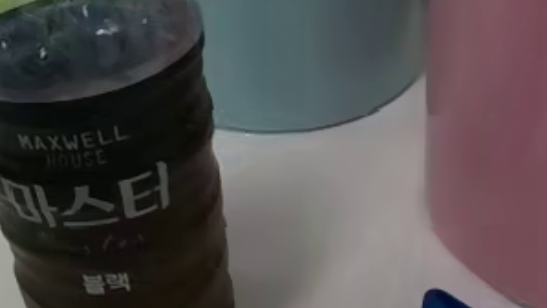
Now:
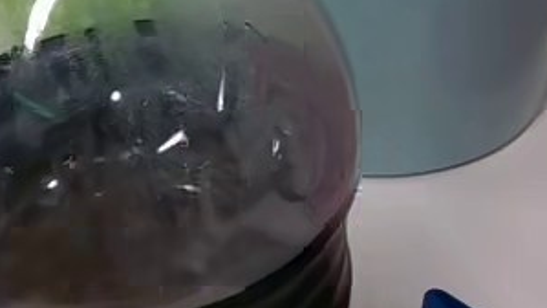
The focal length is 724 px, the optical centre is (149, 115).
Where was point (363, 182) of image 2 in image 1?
[276, 137]
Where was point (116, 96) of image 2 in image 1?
out of view
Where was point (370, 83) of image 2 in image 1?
[273, 59]
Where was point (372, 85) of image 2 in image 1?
[274, 61]
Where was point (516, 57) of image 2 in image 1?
[377, 37]
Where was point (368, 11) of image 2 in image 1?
[265, 6]
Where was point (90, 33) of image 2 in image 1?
out of view
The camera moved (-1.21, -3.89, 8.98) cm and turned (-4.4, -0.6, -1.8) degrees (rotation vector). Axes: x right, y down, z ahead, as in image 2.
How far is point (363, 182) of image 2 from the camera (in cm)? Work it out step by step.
Match in image 1: (276, 137)
Lens distortion: small
With the camera's turn undone = (276, 137) rotated by (4.4, 0.6, 1.8) degrees = (284, 85)
Shift in y = 85 - 182 = -97 px
Pixels from centre = 85 - 115 = -30 px
Depth = (focal length * move down - pixels from centre * move ahead) / shift = (724 * (-3.89) - (-30) * 8.98) / (-97) = (-2816.36 - (-269.4)) / (-97) = -2546.96 / (-97) = 26.3 cm
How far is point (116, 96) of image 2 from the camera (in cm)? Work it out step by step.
Match in image 1: out of view, so can't triangulate
Estimated depth ≈ 8.0 cm
